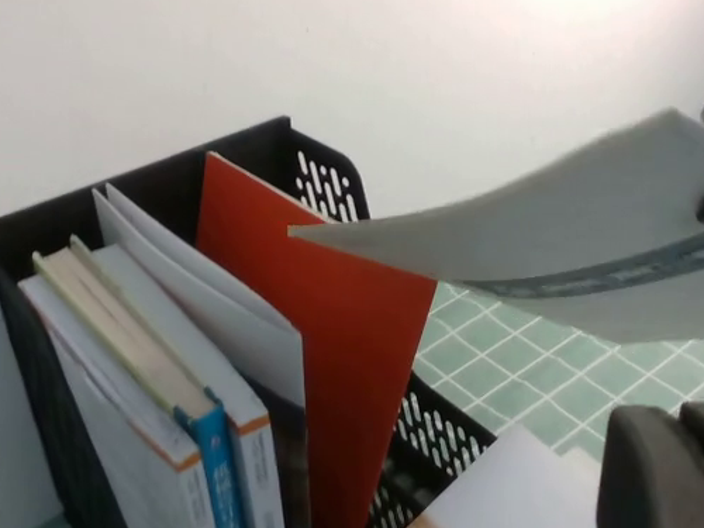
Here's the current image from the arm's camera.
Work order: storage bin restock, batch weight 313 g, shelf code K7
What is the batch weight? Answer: 313 g
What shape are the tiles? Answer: The tiles look square, seen at an angle.
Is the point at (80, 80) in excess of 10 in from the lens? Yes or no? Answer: yes
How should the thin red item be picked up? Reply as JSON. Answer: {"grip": "pinch the exposed top edge", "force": "light", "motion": "pull slowly along its plane", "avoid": "bending it or catching neighbouring items"}
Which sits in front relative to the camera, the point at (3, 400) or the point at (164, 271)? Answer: the point at (164, 271)
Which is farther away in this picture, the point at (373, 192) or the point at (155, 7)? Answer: the point at (373, 192)
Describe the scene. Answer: A black perforated container holds several books, some white sheets or folders and a flat red item. A pale sheet with a grey patterned band extends in from the right. Behind them are a plain white wall and a green surface with a white grid.
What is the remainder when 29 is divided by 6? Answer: The remainder is 5.
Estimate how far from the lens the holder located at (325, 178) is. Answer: about 26.1 in
